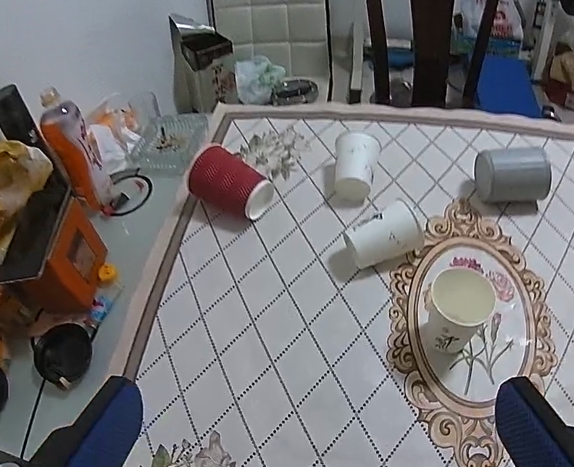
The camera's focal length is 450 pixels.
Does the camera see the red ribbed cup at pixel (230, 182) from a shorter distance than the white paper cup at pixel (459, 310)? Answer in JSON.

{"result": false}

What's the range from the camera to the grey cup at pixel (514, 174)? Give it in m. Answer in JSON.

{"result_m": 0.513}

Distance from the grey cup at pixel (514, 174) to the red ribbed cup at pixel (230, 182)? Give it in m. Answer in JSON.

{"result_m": 0.366}

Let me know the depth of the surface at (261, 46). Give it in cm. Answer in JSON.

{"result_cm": 132.2}

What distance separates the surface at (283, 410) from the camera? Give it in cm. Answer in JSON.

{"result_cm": 41.4}

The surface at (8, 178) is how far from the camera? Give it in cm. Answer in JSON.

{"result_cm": 48.7}

